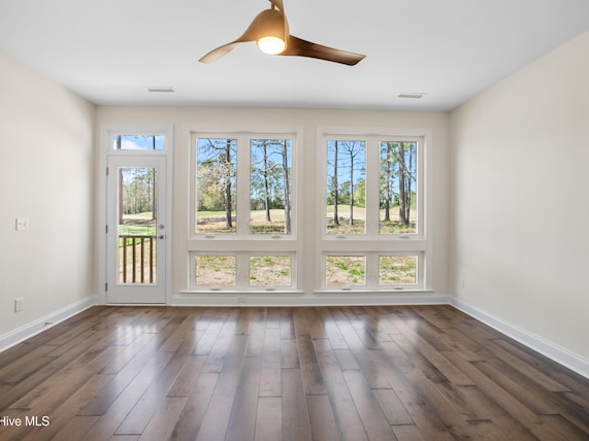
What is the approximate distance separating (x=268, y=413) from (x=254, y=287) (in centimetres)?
271

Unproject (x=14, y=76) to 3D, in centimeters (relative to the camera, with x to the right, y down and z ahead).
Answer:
(-269, -138, 324)

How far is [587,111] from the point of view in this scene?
2845mm

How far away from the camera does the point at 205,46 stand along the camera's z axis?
307 centimetres

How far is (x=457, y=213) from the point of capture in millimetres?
4756

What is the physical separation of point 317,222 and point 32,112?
3.49 meters

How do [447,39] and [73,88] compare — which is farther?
[73,88]

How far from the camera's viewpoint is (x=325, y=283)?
16.1 feet

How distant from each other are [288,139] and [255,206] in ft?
3.47

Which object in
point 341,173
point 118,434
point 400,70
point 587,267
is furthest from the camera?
point 341,173

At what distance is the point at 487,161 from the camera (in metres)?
4.11

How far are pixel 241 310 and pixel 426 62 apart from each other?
356 centimetres

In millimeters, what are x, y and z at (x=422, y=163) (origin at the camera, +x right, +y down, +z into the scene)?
(1851, -829, 5021)

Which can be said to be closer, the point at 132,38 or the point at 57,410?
the point at 57,410

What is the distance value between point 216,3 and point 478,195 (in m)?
3.59

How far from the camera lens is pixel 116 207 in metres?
4.70

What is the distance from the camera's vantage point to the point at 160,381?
2.55 meters

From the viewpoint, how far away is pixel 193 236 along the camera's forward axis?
4797 mm

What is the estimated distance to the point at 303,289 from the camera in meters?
4.80

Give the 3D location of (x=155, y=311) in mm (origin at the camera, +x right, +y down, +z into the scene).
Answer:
(-1808, 1185, 4412)

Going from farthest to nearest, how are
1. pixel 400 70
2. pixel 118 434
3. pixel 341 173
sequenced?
pixel 341 173
pixel 400 70
pixel 118 434

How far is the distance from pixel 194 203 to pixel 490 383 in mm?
3918
